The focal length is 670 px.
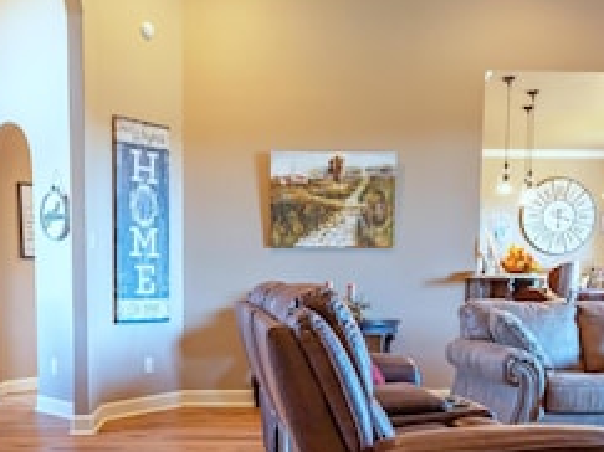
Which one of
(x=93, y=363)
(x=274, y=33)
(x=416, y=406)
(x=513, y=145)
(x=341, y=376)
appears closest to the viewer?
(x=341, y=376)

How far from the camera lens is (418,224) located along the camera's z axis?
17.9ft

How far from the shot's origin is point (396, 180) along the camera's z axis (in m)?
5.43

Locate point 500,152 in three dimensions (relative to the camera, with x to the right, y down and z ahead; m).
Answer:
(2.64, -0.91, 9.60)

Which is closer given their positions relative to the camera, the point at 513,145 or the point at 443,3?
the point at 443,3

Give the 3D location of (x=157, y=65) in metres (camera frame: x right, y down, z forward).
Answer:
(-1.09, -1.14, 5.11)

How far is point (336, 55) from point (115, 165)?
1.94 m

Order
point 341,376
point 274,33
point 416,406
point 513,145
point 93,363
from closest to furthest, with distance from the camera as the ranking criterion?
1. point 341,376
2. point 416,406
3. point 93,363
4. point 274,33
5. point 513,145

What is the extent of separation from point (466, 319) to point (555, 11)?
2677 mm

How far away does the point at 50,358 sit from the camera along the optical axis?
4805 mm

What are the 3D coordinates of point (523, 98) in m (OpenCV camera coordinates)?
(2.04, -1.14, 6.78)

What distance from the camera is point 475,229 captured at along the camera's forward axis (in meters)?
5.51

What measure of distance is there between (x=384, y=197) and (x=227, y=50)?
1.64 m

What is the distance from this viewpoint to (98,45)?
4582 mm

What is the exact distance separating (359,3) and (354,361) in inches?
159

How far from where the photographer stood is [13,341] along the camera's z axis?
560cm

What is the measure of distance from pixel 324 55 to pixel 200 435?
304 cm

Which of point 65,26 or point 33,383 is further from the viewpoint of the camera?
point 33,383

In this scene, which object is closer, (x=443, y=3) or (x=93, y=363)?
(x=93, y=363)

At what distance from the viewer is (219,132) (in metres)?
5.30

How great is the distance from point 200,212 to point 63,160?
1086mm

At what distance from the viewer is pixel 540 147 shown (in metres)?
9.57

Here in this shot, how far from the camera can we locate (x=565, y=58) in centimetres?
567
